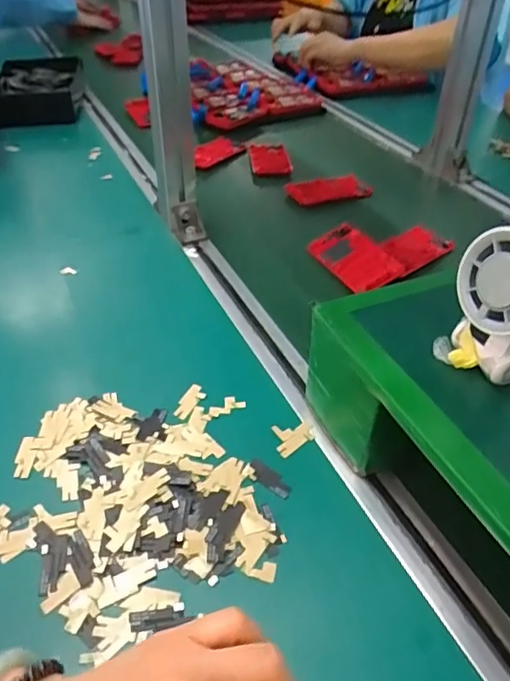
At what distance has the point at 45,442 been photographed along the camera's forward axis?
0.441 m

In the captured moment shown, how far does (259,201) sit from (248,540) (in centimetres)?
51.3

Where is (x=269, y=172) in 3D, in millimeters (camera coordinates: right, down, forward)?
(22, -255, 825)

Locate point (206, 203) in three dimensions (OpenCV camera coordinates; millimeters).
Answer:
(-62, -176, 699)

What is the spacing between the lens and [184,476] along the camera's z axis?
412 millimetres

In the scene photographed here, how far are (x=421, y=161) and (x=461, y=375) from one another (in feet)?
1.921

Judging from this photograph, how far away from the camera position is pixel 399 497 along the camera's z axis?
0.408m

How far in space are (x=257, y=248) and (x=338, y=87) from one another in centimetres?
61.2

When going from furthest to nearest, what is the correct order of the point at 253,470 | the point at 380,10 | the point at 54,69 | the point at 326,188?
the point at 380,10 > the point at 54,69 > the point at 326,188 > the point at 253,470

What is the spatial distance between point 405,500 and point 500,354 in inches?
5.43

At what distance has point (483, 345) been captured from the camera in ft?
1.144

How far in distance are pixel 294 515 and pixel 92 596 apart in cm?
14.7

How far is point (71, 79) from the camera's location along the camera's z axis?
1.069 m

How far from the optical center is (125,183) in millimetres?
816

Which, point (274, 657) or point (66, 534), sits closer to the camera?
point (274, 657)

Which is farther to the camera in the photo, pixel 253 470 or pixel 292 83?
pixel 292 83

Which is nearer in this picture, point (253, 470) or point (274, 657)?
point (274, 657)

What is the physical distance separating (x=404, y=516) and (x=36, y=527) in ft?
0.868

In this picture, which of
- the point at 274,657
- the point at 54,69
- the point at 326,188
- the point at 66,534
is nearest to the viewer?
the point at 274,657

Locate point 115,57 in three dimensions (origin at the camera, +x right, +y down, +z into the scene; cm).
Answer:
(-32.4, -65.8, 126.4)

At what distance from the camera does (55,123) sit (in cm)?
98.5

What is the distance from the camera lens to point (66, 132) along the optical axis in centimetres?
95.2

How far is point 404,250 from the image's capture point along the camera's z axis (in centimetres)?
66.1
